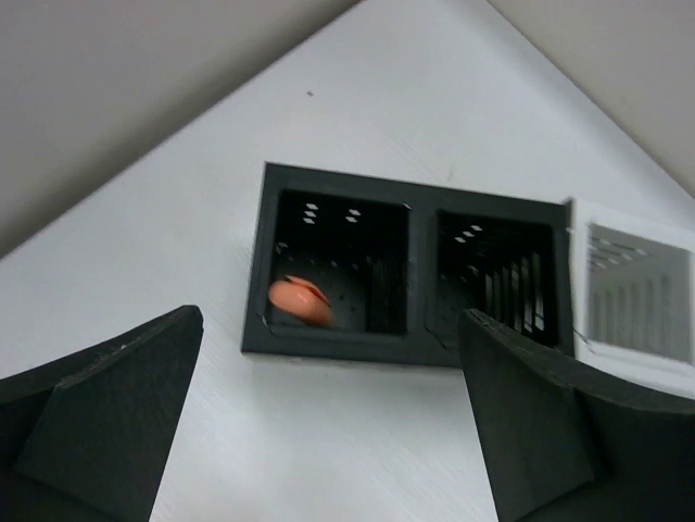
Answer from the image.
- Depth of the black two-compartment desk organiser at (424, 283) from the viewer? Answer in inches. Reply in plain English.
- Looks like 9.3 in.
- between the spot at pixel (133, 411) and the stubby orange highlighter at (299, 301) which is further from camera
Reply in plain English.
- That would be the stubby orange highlighter at (299, 301).
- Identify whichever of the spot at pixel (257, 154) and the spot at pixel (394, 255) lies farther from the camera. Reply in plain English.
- The spot at pixel (257, 154) is more distant.
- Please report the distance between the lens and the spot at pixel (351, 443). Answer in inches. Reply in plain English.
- That's 13.1 in.
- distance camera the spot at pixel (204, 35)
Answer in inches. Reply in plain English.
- 13.2 in.
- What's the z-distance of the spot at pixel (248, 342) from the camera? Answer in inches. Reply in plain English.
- Roughly 8.3 in from the viewpoint.
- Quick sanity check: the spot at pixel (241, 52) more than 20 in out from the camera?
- No.
